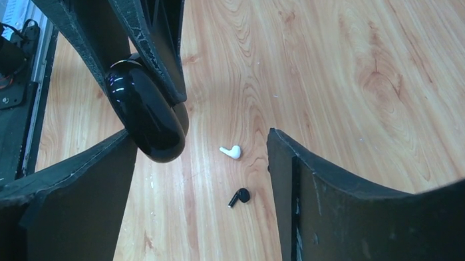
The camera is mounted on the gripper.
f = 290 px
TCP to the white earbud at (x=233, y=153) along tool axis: 113 mm
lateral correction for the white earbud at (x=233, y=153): right
